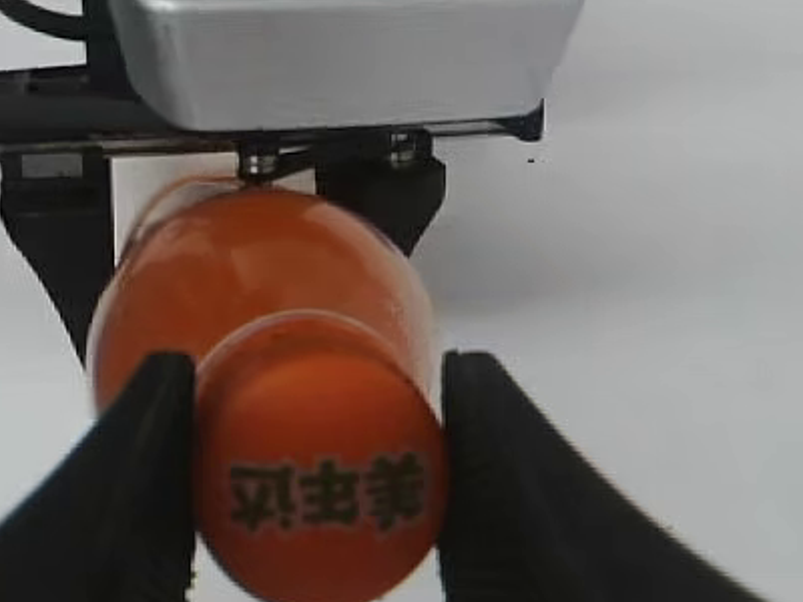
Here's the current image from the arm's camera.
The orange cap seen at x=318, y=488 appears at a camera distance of 4.2 in.
